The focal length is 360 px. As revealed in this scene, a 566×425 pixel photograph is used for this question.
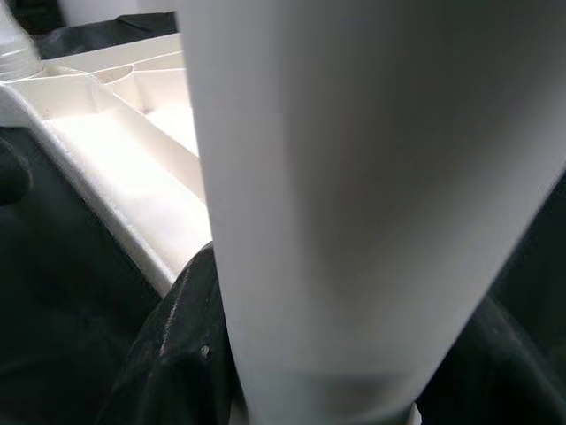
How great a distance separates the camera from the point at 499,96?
0.043 metres

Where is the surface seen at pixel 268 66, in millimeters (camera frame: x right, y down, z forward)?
(-2, -17, 44)

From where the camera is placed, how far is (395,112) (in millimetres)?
44

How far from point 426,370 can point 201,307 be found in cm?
3.9

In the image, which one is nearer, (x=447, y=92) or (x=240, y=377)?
(x=447, y=92)

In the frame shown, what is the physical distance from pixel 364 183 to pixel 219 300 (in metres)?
0.033

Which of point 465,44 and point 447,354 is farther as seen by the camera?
point 447,354

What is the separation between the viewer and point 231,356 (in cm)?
6.2

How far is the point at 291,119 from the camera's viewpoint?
0.047 metres

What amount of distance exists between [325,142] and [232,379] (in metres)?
0.044

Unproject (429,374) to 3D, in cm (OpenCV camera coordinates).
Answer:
(2.5, 2.8, 6.0)

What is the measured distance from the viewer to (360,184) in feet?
0.160

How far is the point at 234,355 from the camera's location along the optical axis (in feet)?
0.205

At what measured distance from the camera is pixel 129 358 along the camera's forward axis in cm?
5.7

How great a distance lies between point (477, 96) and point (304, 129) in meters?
0.021

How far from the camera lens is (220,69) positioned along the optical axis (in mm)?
46

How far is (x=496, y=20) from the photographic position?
0.124 ft

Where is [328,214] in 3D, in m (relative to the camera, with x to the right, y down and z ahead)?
(0.007, 0.001, 0.052)
